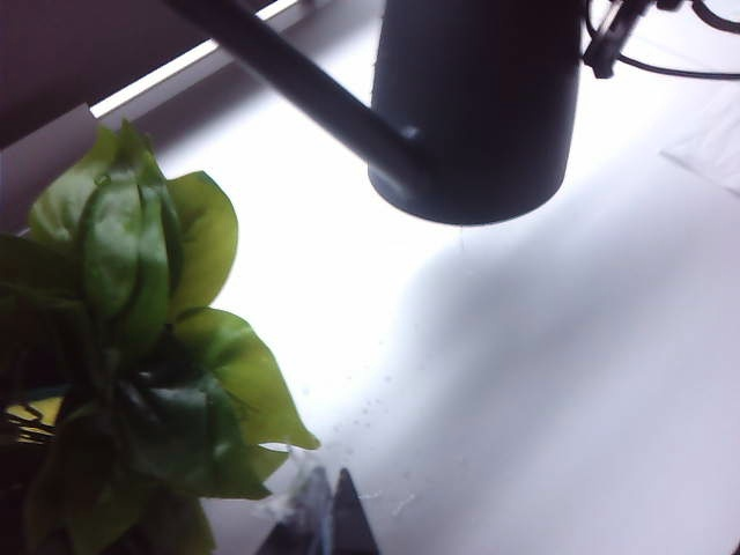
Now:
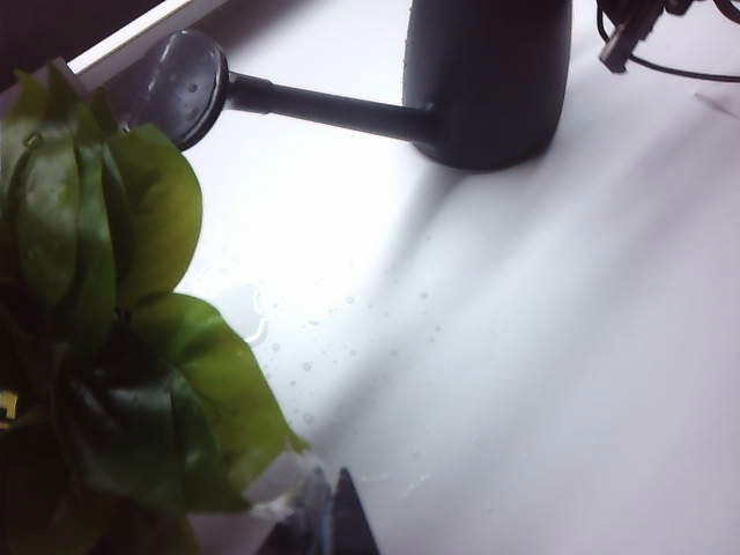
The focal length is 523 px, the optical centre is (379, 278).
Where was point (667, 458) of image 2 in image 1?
[637, 481]
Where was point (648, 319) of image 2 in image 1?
[619, 354]
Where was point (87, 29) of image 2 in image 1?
[110, 76]
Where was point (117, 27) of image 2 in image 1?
[138, 75]
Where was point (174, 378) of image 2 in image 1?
[208, 380]
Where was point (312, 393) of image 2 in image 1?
[310, 416]
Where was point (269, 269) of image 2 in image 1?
[273, 300]
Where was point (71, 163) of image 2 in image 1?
[135, 199]
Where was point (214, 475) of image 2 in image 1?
[239, 464]
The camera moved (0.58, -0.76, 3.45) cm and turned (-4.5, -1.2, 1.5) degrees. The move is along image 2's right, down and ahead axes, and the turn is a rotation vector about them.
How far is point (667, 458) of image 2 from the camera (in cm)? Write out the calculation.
Same point in image 1: (637, 481)
Lens distortion: small
Without the rotation = (637, 481) rotated by (4.5, 1.2, -1.5) degrees = (648, 430)
Shift in y = 430 - 458 = -28 px
Pixels from centre = 430 - 278 = 152 px
Depth = (focal length × move down - pixels from centre × move ahead) / shift = (523 × (-0.76) - 152 × 3.45) / (-28) = (-397.48 - 524.4) / (-28) = -921.88 / (-28) = 32.9 cm
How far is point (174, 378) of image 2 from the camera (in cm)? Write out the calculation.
Same point in image 1: (208, 380)
Lens distortion: small
Without the rotation = (208, 380) rotated by (4.5, 1.2, -1.5) degrees = (224, 342)
Shift in x = 224 - 174 = 50 px
Pixels from centre = 224 - 379 = -155 px
Depth = (focal length × move right - pixels from centre × move ahead) / shift = (523 × 0.58 - (-155) × 3.45) / 50 = (303.34 - (-534.75)) / 50 = 838.09 / 50 = 16.8 cm
